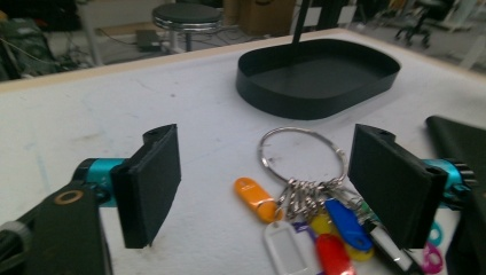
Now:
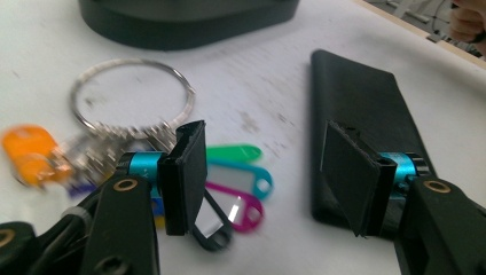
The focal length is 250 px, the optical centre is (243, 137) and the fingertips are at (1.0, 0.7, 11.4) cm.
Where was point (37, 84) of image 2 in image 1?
[234, 146]
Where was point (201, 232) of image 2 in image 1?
[399, 266]
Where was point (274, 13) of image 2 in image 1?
[379, 85]
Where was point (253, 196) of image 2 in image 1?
[431, 244]
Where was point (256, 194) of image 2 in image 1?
[432, 242]
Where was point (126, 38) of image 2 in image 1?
[277, 110]
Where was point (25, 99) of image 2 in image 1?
[231, 158]
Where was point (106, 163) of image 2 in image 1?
[312, 209]
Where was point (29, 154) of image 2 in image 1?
[256, 199]
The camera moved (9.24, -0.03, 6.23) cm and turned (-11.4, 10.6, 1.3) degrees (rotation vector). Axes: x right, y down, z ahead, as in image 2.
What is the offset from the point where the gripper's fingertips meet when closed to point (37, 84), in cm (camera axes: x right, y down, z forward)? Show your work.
Same point in image 1: (234, 146)
Lens distortion: small
Corrected for the turn = (234, 146) rotated by (11.4, -10.6, -1.3) degrees = (186, 96)
Shift in x = 186 - 37 = 149 px
Pixels from centre = 186 - 243 = -57 px
Depth = (focal length × move right - pixels from centre × move ahead) / shift = (250 × 9.24 - (-57) × 6.23) / 149 = (2310 - (-355.11)) / 149 = 2665.11 / 149 = 17.9 cm
Right of the camera ≈ -14.9 cm
Down from the camera ≈ -3.9 cm
From the fingertips = (right, down, depth) - fingertips = (-14.9, -3.9, 17.9) - (1.0, 0.7, 11.4) = (-15.9, -4.6, 6.5) cm
Would the fingertips close on that exact spot? no
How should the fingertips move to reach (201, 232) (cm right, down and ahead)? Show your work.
Same point in image 1: (399, 266)
Lens distortion: small
Corrected for the turn = (399, 266) rotated by (11.4, -10.6, -1.3) degrees = (334, 198)
Shift in x = 334 - 201 = 133 px
Pixels from centre = 334 - 243 = 91 px
Depth = (focal length × move right - pixels from centre × move ahead) / shift = (250 × 9.24 - 91 × 6.23) / 133 = (2310 - 566.93) / 133 = 1743.07 / 133 = 13.1 cm
Right of the camera = (x - centre x) × depth / focal length = (201 - 243) × 13.1 / 250 = -2.2 cm
Down from the camera = (y - centre y) × depth / focal length = (232 - 137) × 13.1 / 250 = 5.0 cm
From the fingertips = (right, down, depth) - fingertips = (-2.2, 5.0, 13.1) - (1.0, 0.7, 11.4) = (-3.2, 4.3, 1.7) cm
Would the fingertips close on that exact spot? no
